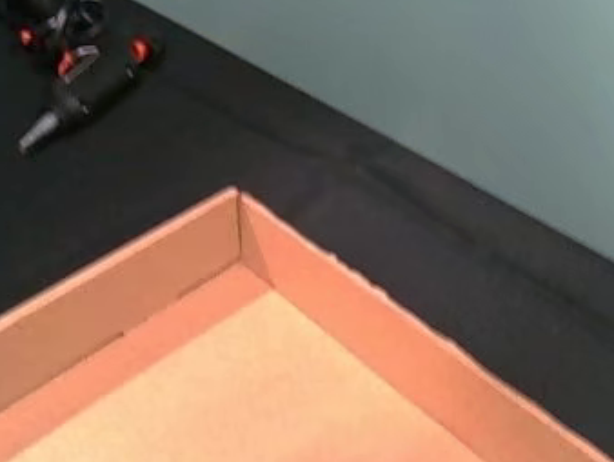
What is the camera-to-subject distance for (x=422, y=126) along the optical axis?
0.764m

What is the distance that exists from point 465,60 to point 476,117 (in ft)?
0.185

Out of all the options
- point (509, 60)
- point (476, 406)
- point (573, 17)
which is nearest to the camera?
point (476, 406)

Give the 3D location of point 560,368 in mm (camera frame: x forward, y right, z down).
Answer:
(298, 102, 56)

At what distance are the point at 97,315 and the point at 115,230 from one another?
0.074 metres

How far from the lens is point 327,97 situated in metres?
0.849

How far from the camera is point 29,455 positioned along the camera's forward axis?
251 mm

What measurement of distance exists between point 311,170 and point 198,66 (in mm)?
123

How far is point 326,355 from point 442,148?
50.5 cm

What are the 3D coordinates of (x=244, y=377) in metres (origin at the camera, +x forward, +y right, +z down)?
(0.283, -0.025, 0.058)

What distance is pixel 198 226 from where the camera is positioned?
0.296 m

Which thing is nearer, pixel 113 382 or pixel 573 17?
pixel 113 382

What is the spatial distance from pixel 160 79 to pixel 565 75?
357 mm

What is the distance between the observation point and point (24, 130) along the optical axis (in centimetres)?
39.6

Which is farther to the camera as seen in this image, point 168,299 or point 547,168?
point 547,168

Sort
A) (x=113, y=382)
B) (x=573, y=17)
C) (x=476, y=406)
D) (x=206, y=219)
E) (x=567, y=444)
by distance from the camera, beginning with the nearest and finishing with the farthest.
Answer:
(x=567, y=444) < (x=476, y=406) < (x=113, y=382) < (x=206, y=219) < (x=573, y=17)

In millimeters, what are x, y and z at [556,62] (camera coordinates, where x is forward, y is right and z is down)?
(622, 207, -140)

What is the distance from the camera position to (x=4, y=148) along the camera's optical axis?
1.255ft

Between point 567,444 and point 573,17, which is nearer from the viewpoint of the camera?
point 567,444

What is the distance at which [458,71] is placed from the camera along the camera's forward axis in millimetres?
697

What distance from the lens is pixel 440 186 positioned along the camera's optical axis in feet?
1.225

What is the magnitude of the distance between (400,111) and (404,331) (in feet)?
1.780

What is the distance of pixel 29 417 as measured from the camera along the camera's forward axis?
0.262 metres
